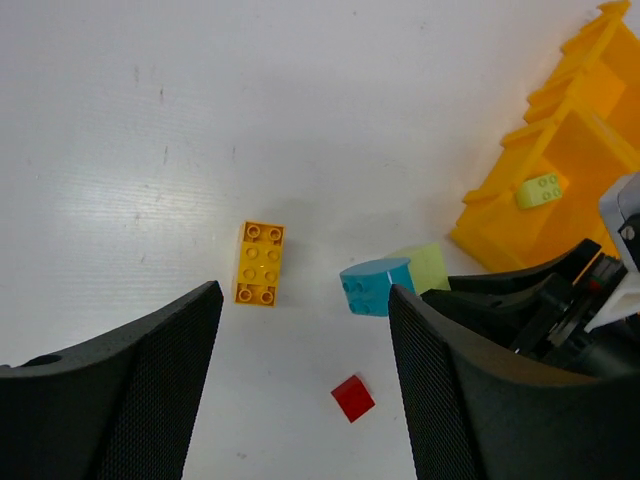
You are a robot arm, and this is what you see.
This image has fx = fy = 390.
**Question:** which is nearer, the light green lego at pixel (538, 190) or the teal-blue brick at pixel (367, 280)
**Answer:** The teal-blue brick, I think.

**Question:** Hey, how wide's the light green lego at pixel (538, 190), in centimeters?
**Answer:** That'd be about 3.0 cm.

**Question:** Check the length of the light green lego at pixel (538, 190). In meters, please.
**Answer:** Somewhere around 0.052 m.

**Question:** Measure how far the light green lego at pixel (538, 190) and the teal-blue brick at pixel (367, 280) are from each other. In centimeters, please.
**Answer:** Straight line: 29.6 cm.

